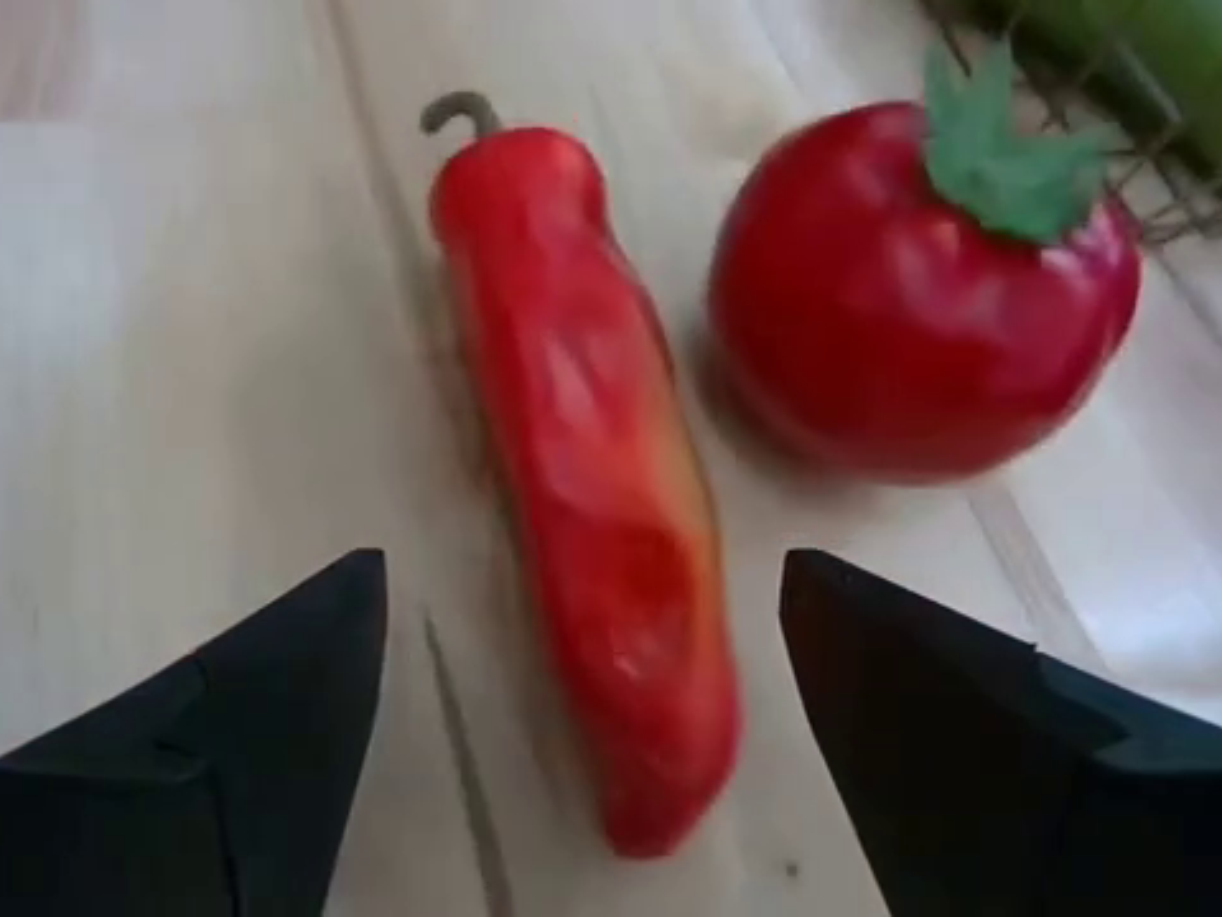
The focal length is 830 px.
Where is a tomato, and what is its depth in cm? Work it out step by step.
Position in the image: (920, 332)
Edges: (729, 217), (1089, 392)
Apparent span = √((1089 − 729)² + (392 − 217)²) = 400 px
Actual span ≈ 6.4 cm
Distance from the camera = focal length × actual span / apparent span = 830 × 6.4 / 400 = 13.3 cm
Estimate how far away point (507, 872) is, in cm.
12.5
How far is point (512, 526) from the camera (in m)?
0.151
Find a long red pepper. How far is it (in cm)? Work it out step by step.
Position in the image: (558, 317)
Edges: (505, 131), (697, 815)
Apparent span = √((697 − 505)² + (815 − 131)²) = 710 px
Actual span ≈ 11.5 cm
Distance from the camera = focal length × actual span / apparent span = 830 × 11.5 / 710 = 13.4 cm
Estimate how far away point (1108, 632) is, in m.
0.170
